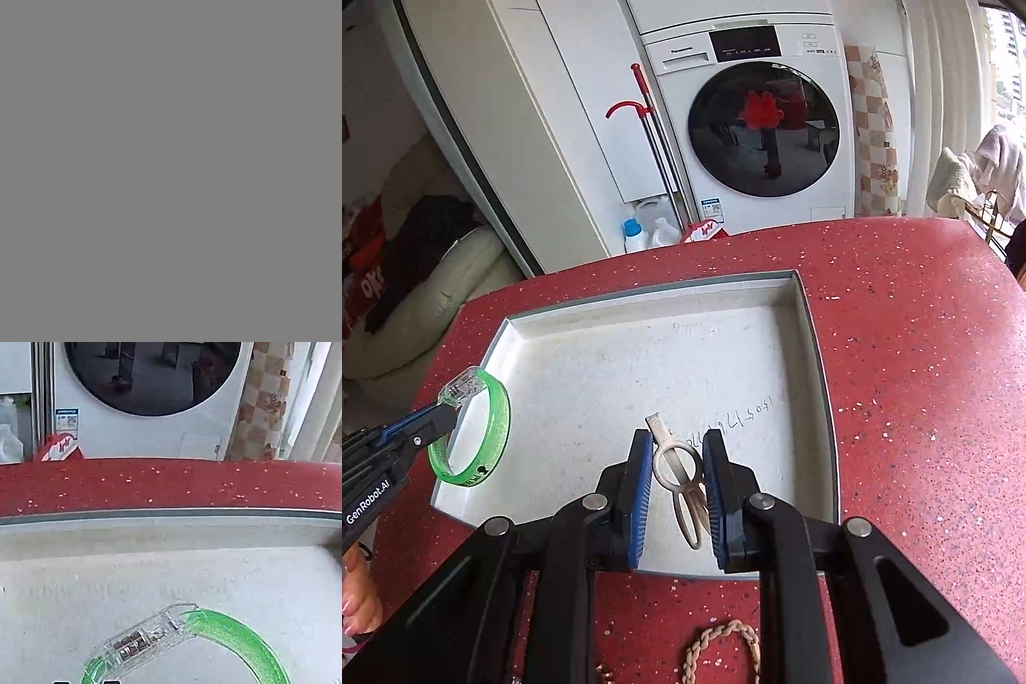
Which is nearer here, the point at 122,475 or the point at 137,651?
the point at 137,651

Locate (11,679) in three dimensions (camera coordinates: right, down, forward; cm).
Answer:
(-8.0, 8.4, 17.8)

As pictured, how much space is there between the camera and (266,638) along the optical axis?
0.759 feet

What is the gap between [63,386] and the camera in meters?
1.059

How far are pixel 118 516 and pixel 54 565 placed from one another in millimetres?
52

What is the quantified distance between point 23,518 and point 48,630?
6.8cm

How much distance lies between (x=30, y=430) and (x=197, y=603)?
968 mm

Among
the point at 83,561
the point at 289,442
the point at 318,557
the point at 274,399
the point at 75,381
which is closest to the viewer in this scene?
the point at 83,561

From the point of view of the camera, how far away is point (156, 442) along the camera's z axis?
1.266 metres

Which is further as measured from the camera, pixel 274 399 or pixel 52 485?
pixel 274 399

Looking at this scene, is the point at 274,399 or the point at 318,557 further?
the point at 274,399

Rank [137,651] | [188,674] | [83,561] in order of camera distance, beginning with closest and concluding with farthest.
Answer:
[137,651], [188,674], [83,561]

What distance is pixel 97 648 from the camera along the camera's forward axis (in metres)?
0.203

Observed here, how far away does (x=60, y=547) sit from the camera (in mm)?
243

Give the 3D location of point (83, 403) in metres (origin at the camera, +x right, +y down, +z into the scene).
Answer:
(-0.239, -0.323, 1.111)

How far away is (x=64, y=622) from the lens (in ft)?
0.696

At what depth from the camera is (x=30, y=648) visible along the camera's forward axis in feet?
0.637

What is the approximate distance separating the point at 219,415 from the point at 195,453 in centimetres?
15.7

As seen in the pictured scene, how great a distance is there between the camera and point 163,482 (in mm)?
346

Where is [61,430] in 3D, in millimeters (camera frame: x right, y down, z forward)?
(-316, -254, 1150)

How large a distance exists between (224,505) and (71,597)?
0.536ft

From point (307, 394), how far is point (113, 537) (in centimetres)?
131.4

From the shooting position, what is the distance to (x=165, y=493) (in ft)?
1.097
